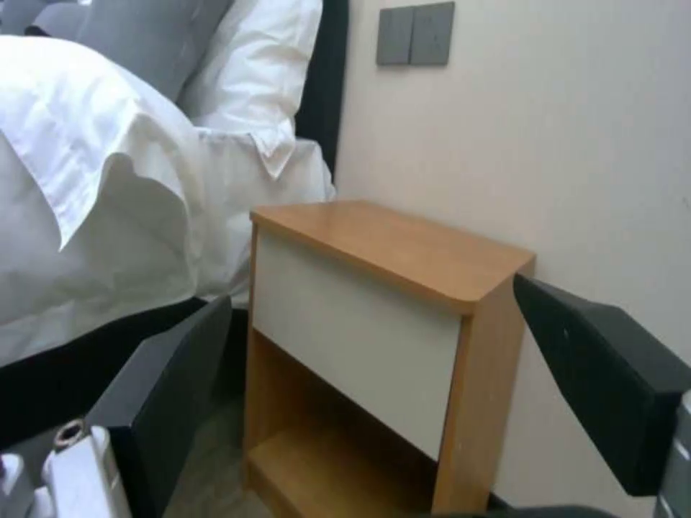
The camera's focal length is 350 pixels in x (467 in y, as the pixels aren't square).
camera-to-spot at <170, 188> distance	40.2 cm
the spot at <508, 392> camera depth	65.9 cm
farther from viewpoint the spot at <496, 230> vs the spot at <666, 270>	the spot at <496, 230>
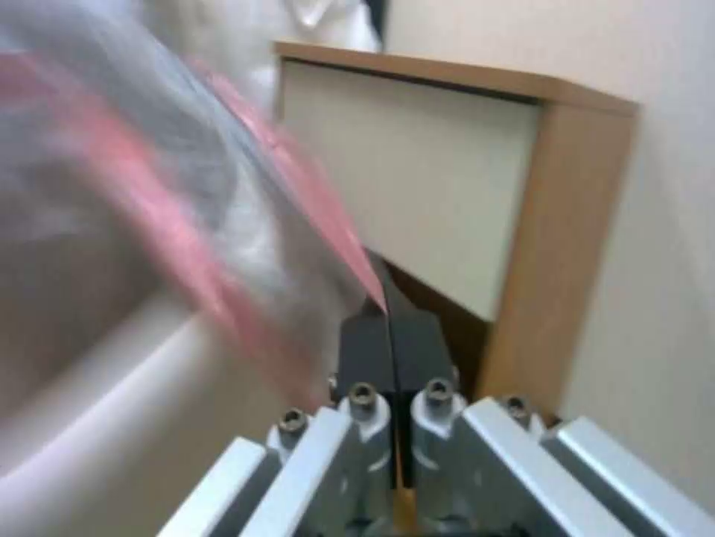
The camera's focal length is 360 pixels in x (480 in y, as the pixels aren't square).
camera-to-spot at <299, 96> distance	49.1 cm
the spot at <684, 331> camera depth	49.2 cm
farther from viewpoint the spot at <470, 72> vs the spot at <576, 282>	the spot at <576, 282>
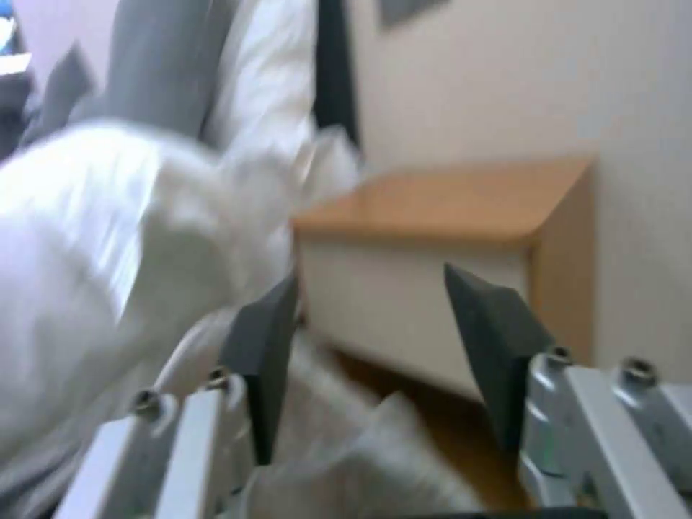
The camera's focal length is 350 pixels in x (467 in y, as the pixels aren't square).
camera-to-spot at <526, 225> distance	36.3 cm
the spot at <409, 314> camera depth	47.6 cm
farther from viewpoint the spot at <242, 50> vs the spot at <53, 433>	the spot at <242, 50>
